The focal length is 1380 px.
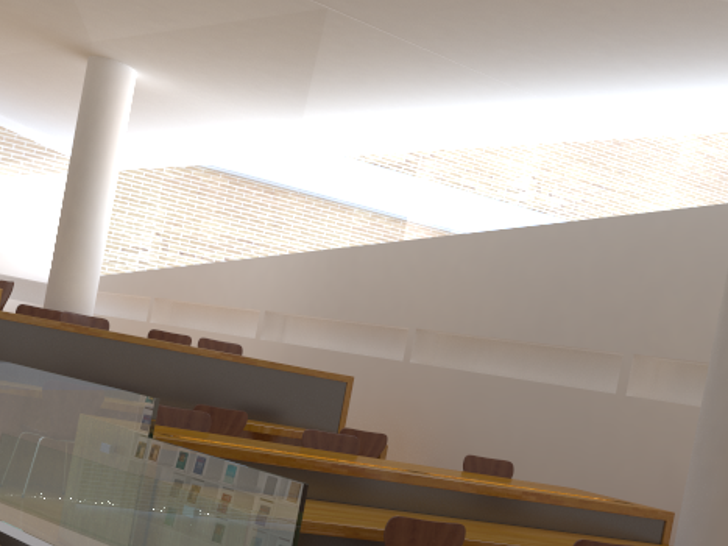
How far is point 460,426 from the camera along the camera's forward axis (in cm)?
990

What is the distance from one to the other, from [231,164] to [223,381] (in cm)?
478

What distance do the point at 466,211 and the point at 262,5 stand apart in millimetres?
2451

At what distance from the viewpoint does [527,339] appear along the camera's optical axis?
953 cm

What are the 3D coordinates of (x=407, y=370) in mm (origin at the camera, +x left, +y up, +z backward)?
(-327, -739, -10516)

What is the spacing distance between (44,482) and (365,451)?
123 inches

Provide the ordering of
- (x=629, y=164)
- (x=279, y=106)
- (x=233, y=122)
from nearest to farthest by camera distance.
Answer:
1. (x=629, y=164)
2. (x=279, y=106)
3. (x=233, y=122)

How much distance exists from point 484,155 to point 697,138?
200cm

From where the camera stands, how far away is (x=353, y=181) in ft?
38.8

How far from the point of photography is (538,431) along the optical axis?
9.26 metres

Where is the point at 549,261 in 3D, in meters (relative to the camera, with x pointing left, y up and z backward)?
(-1.24, 0.07, -9.52)

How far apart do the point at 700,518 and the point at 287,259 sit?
6.90m

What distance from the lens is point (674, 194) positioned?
8925 mm

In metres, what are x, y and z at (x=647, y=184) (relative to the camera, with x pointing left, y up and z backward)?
(-1.79, 0.55, -9.11)

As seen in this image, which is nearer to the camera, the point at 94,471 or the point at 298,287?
the point at 94,471

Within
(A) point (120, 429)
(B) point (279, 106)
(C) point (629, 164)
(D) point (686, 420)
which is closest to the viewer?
(A) point (120, 429)

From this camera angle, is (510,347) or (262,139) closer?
(510,347)

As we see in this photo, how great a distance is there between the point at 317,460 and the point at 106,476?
0.96 m

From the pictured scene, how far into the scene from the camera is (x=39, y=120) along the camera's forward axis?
598 inches

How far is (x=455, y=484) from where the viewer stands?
6663mm

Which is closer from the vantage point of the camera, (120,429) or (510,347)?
(120,429)

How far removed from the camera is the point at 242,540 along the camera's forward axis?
16.6 ft

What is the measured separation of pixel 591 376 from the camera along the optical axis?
929 cm
